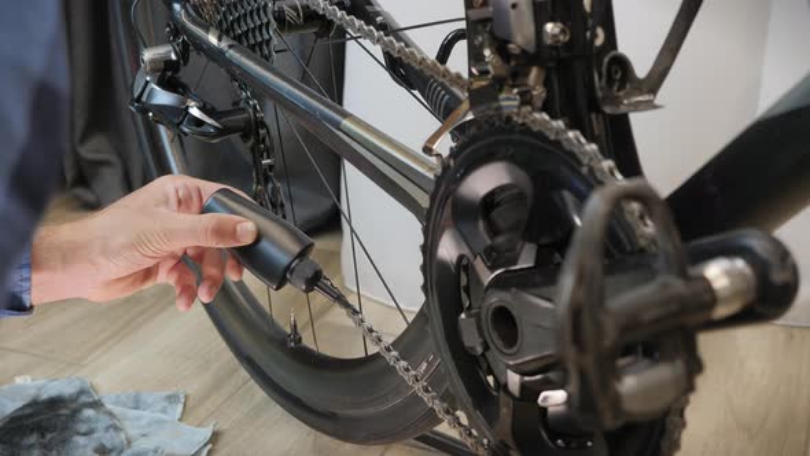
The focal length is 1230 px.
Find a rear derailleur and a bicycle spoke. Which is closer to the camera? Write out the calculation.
Rear derailleur: at (205, 116), depth ≈ 81.6 cm
Bicycle spoke: at (346, 199), depth ≈ 98.7 cm
Comparison: 81.6 < 98.7
Closer to the camera: rear derailleur
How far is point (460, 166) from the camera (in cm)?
61.4
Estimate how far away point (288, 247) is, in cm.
71.7
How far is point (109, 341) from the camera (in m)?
1.09
